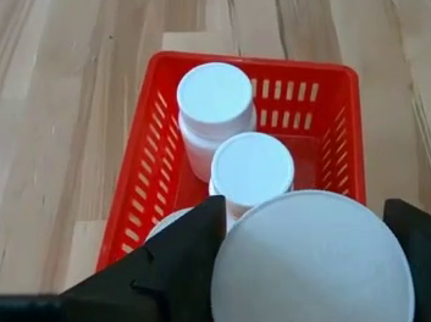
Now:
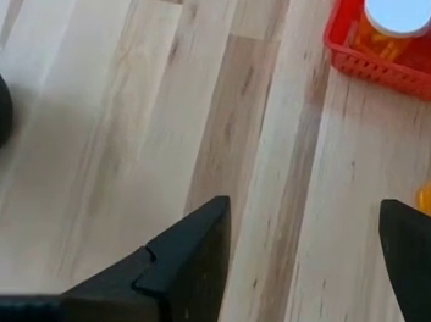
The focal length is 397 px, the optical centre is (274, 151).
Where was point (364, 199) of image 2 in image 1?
out of view
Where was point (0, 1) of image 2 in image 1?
out of view
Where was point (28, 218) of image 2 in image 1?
out of view
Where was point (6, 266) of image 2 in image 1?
out of view
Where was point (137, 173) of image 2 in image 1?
out of view
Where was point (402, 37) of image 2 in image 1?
hidden
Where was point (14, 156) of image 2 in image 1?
out of view
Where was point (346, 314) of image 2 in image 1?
out of view
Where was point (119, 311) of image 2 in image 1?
on the gripper
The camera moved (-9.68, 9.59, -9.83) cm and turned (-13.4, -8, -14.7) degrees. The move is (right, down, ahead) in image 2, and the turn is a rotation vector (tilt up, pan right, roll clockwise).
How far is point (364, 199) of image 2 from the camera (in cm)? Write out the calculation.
Match in image 1: out of view, so can't triangulate
Depth by eye ≈ 29.7 cm
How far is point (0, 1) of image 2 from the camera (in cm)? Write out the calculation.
Match in image 1: out of view, so can't triangulate
Depth by eye ≈ 33.2 cm
